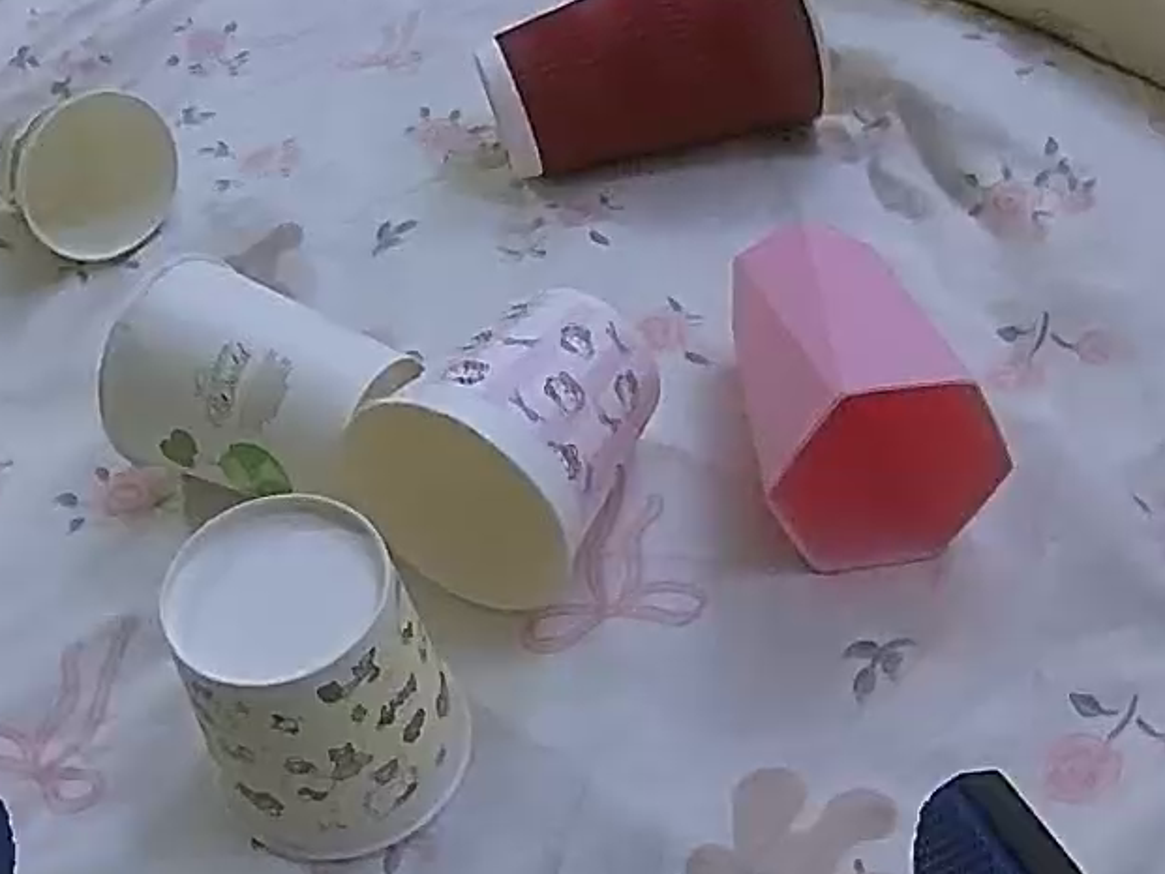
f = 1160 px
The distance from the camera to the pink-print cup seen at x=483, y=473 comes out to twenty-nine centimetres.
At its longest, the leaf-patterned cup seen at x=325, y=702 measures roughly nine centimetres.
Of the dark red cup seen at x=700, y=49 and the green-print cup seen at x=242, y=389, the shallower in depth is the green-print cup.
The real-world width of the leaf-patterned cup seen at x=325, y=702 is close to six centimetres.
